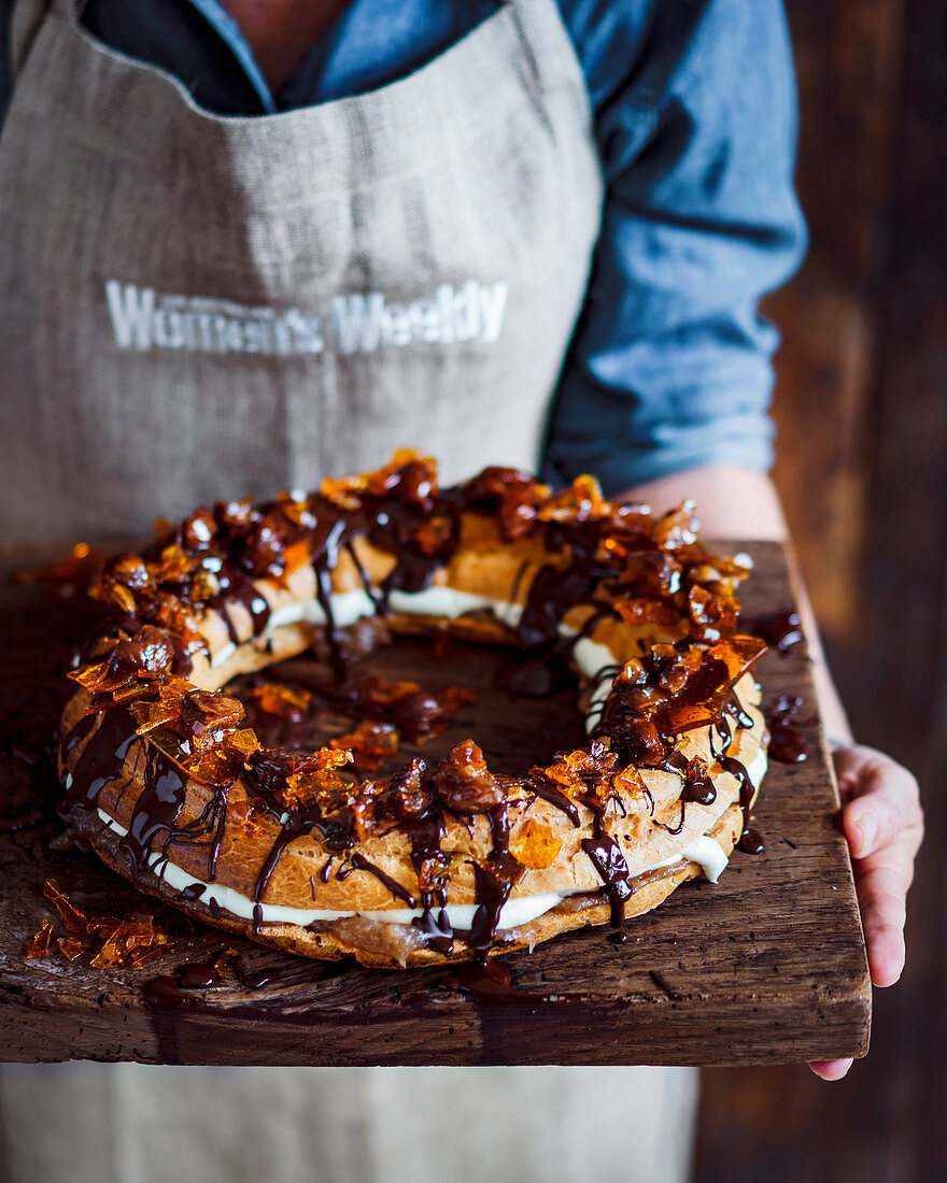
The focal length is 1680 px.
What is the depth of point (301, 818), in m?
0.56
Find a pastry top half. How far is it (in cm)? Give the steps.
Location: (453, 808)
Endpoints: (66, 737), (757, 699)
Span in pixels = √((757 − 66)² + (737 − 699)²) = 692 px
True span ≈ 24.5 cm
Depth = focal length × true span ÷ span in pixels = 1680 × 24.5 ÷ 692 = 59.5 cm
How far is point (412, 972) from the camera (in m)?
0.56
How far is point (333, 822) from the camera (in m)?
0.56
